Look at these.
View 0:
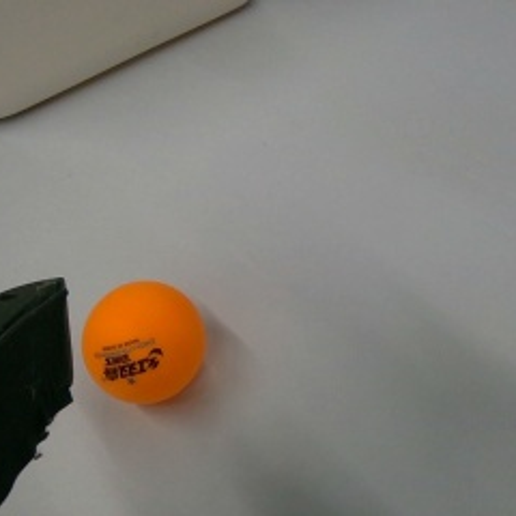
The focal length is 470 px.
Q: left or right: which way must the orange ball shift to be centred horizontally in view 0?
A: right
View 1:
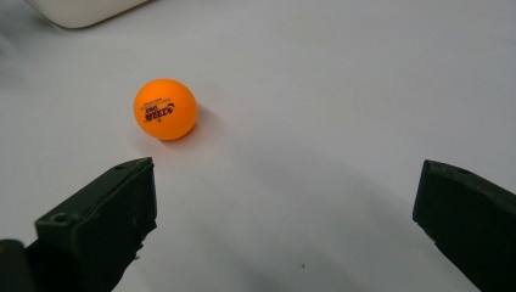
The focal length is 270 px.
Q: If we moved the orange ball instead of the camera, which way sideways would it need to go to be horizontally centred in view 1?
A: right
